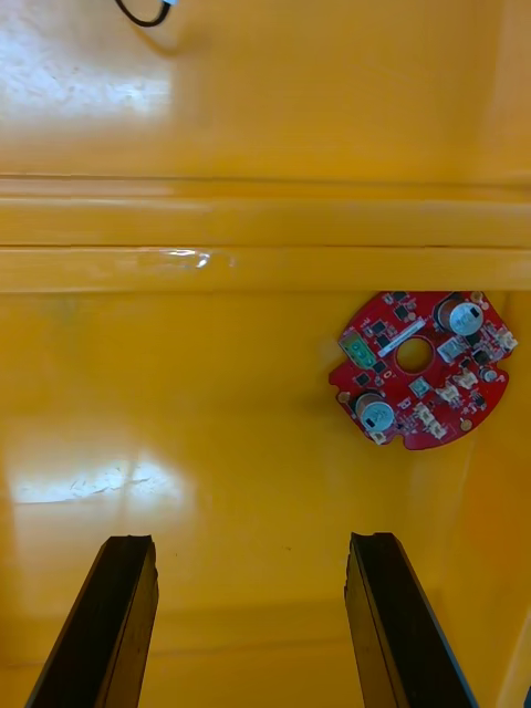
The estimated depth of the spot at pixel (100, 174) from the camera is 7.4 inches.
The photo places the round red circuit board at (423, 370) at a depth of 9.0 inches.
The spot at pixel (124, 218) sits 5.3 inches from the camera.
Taking depth into account, the round red circuit board at (423, 370) and the spot at pixel (199, 323) are 4.7 inches apart.
The distance between the camera and the spot at pixel (341, 595) comes out to 11.4 inches.
